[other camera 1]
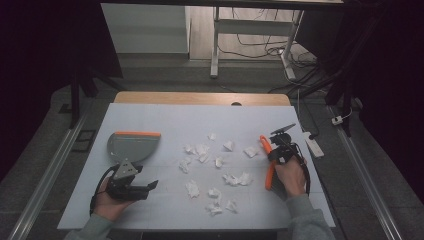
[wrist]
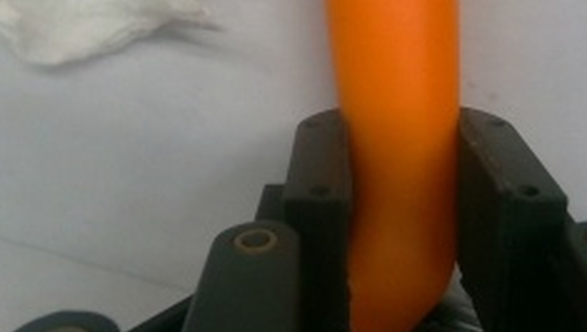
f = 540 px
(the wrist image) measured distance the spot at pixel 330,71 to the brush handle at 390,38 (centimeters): 3.2
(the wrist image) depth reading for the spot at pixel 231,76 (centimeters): 11.6
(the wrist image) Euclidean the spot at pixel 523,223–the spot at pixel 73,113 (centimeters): 9.3
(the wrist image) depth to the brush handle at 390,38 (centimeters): 8.3
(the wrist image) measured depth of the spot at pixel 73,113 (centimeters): 12.0
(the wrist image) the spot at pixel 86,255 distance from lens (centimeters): 12.0
